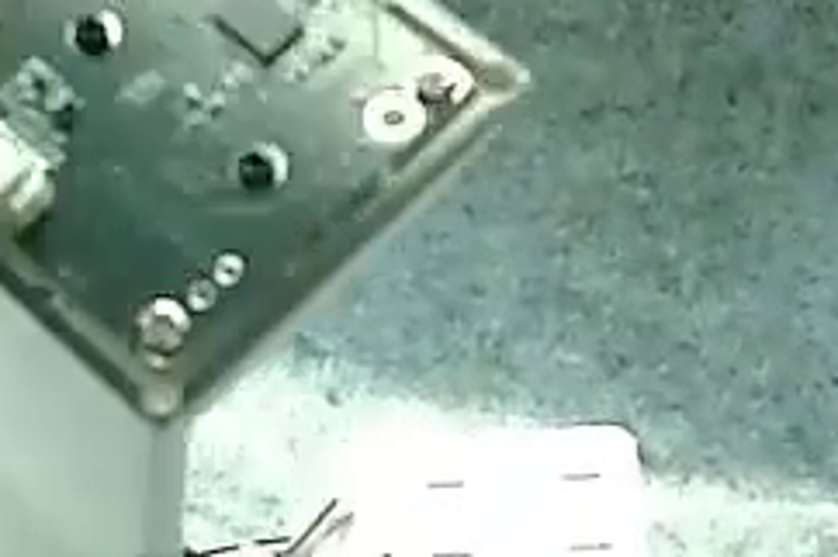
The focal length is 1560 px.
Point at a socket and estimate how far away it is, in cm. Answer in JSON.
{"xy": [517, 534], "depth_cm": 25.0}
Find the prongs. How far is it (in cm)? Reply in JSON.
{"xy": [296, 548], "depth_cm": 25.6}
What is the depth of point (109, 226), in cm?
11.2
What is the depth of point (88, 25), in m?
0.117
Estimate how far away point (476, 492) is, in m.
0.254
